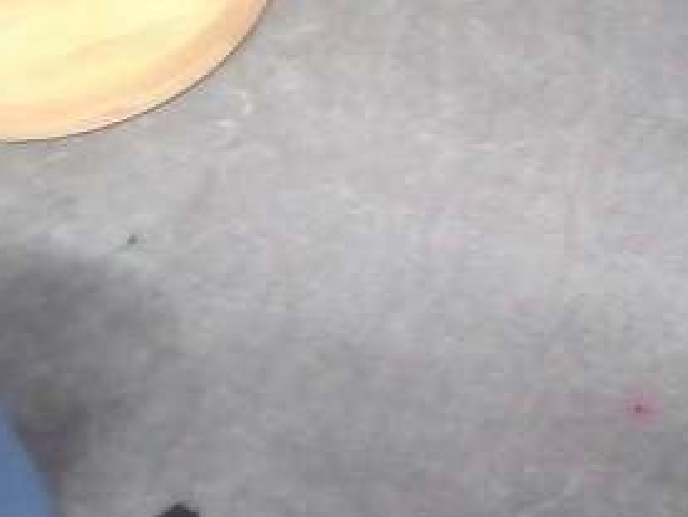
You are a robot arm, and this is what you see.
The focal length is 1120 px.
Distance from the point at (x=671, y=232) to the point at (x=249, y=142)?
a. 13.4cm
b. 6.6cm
a.

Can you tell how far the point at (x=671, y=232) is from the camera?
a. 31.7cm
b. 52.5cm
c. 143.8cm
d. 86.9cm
a.

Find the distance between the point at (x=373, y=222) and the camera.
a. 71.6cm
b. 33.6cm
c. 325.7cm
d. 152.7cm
b.

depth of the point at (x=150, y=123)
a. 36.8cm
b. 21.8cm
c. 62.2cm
a.

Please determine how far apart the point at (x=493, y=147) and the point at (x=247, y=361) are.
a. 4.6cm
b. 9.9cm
b.

